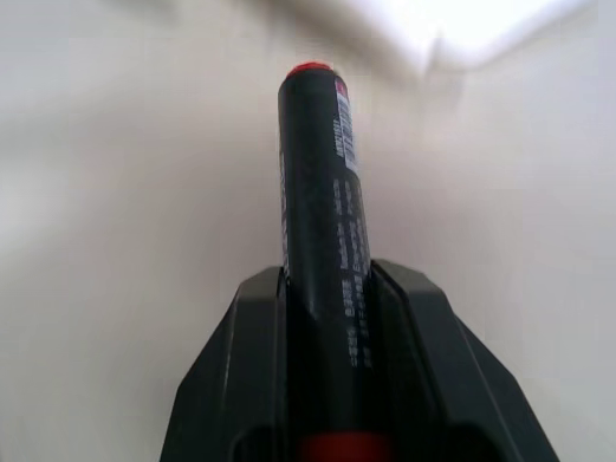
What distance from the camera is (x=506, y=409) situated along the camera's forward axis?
0.059m

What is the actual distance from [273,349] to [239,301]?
0.49 inches

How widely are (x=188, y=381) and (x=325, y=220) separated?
0.041 metres

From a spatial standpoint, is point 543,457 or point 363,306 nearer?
point 543,457

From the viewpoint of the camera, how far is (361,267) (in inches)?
3.37

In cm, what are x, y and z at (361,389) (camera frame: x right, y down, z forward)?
(0.8, 2.4, 7.1)

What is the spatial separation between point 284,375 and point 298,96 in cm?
7.0

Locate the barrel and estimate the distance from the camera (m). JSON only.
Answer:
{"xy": [319, 199], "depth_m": 0.094}

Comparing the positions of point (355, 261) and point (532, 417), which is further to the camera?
point (355, 261)

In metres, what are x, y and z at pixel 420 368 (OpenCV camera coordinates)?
(0.015, 0.018, 0.061)

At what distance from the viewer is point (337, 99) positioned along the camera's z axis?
0.365 ft

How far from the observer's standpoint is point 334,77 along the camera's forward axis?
11.5 cm

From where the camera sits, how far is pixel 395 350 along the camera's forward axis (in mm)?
70

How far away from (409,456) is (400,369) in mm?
12

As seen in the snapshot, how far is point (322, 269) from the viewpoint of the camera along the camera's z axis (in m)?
0.084

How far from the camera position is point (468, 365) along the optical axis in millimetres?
61

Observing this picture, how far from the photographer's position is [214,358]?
0.064m

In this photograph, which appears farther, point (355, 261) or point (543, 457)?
point (355, 261)
